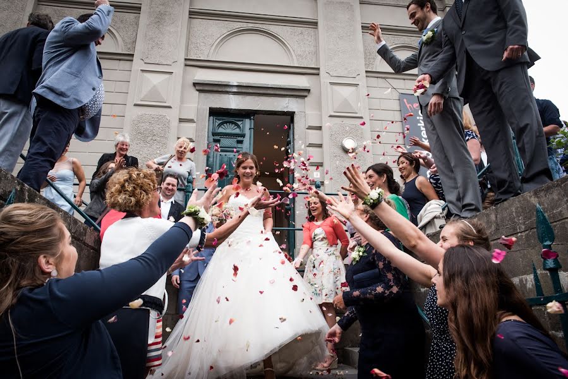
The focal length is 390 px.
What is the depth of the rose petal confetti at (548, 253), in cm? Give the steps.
Opposite edges: (540, 254), (558, 254)
Real size ≈ 7.7 cm
Size in the image = 558 - 540 = 18 px
Depth = focal length * real size / size in the image = 390 * 7.7 / 18 = 166.8 cm
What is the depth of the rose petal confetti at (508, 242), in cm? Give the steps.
Opposite edges: (500, 237), (513, 245)
Real size ≈ 8.3 cm
Size in the image = sqrt((513 - 500)^2 + (245 - 237)^2) = 15 px
Depth = focal length * real size / size in the image = 390 * 8.3 / 15 = 215.8 cm
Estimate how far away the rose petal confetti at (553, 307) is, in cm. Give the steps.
Opposite edges: (545, 307), (563, 307)
Real size ≈ 7.5 cm
Size in the image = 563 - 545 = 18 px
Depth = focal length * real size / size in the image = 390 * 7.5 / 18 = 162.5 cm
